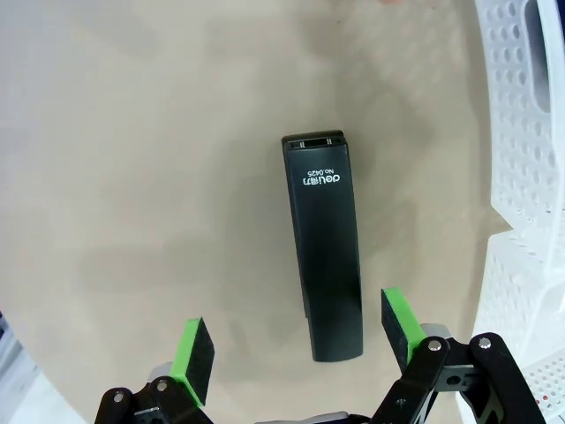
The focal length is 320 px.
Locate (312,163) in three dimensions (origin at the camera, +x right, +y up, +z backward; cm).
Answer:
(1.8, 2.7, -15.3)

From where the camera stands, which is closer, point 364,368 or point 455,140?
point 455,140

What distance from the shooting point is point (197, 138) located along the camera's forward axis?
16.8cm

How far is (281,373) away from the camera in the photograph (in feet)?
0.789

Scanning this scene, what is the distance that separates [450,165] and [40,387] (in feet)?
5.281

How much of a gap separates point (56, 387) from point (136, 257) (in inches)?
7.77

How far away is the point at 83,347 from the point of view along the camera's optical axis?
0.214 meters

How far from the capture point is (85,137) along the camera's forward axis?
15.9cm

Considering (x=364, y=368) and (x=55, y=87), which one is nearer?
(x=55, y=87)

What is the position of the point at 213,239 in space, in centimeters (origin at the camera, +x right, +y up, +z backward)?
(-3.8, -1.3, -19.1)

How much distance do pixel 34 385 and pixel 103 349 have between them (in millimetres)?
1330

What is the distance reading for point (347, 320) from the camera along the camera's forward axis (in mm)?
171

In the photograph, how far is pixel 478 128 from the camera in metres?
0.177

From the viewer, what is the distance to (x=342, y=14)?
150mm

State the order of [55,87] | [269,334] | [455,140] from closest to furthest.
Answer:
1. [55,87]
2. [455,140]
3. [269,334]

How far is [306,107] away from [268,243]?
83 millimetres

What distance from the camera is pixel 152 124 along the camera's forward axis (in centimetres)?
16.2

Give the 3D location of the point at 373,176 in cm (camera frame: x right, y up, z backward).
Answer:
(5.9, 2.6, -18.7)

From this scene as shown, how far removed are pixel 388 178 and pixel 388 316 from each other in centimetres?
9.7

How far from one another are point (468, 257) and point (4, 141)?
0.339 m

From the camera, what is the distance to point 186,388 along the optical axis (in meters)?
0.093

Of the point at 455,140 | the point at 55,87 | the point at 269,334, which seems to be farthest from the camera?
the point at 269,334
